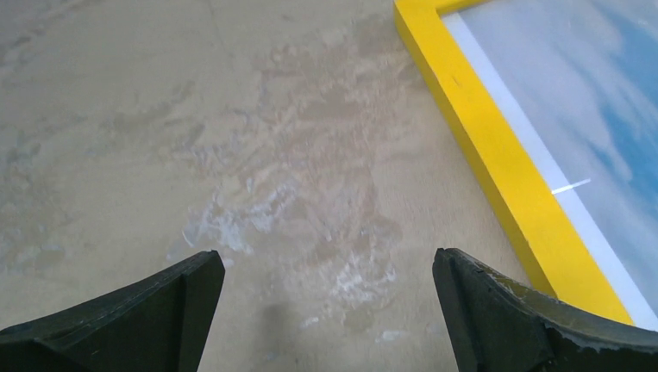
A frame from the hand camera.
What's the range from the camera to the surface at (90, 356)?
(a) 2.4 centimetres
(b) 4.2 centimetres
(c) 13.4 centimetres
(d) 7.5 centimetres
(d) 7.5 centimetres
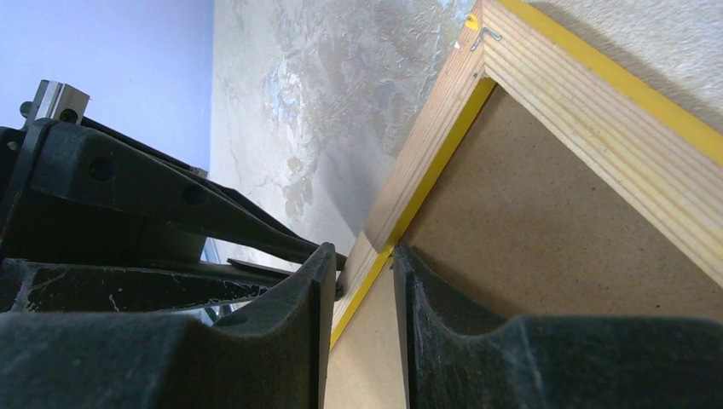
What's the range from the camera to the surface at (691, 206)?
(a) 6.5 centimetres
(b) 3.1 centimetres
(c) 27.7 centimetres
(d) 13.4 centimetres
(a) 6.5 centimetres
